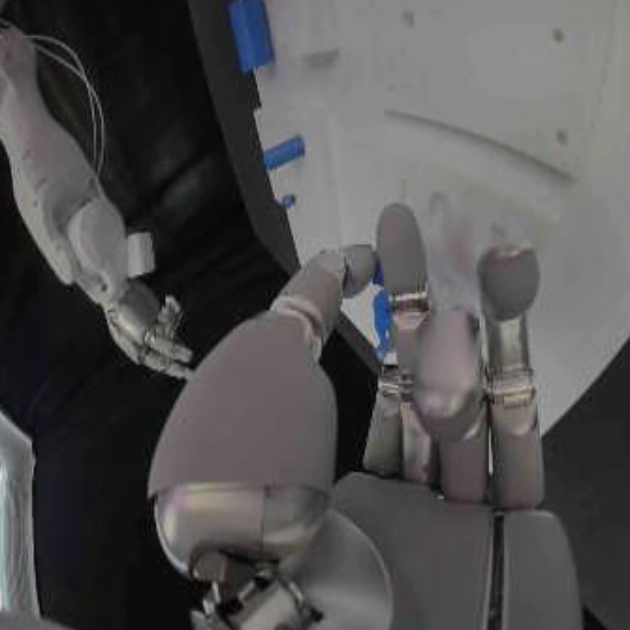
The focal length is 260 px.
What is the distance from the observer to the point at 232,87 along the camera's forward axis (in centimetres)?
34.7

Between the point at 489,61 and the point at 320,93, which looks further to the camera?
the point at 320,93

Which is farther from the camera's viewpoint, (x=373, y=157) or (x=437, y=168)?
(x=373, y=157)

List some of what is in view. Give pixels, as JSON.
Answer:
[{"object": "cylinder", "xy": [251, 31]}]

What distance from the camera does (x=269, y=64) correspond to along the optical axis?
22.1 centimetres

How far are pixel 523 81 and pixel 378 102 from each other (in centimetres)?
8.6

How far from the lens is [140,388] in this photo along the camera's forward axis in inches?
38.65

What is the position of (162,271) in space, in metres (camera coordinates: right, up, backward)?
(-0.807, 0.185, -1.245)

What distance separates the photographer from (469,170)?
0.104 meters

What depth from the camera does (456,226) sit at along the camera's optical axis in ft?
0.411

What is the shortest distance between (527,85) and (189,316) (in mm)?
1258

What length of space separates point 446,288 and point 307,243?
0.713 feet

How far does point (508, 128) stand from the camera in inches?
2.95

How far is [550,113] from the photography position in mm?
57

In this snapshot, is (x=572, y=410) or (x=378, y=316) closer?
(x=572, y=410)

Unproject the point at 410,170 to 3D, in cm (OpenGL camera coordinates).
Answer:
(5.5, 7.0, -13.7)

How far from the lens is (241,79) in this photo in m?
0.304

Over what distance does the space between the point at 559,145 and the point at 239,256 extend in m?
1.343
